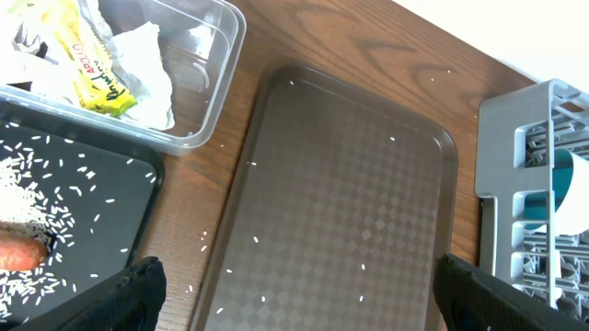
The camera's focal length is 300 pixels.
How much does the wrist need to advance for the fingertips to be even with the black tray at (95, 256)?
The black tray at (95, 256): 13.2 cm.

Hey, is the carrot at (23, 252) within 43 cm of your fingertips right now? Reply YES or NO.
YES

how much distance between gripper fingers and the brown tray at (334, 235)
Roughly 26.7 cm.

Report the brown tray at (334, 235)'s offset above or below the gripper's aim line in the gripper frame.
Move the gripper 15.8 cm down.

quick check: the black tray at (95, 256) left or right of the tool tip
Easy: left.

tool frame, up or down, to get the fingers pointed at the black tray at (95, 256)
Shift down.

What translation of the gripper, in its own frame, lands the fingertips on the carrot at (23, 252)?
Shift 21.4 cm left, 9.1 cm down and 10.7 cm forward.

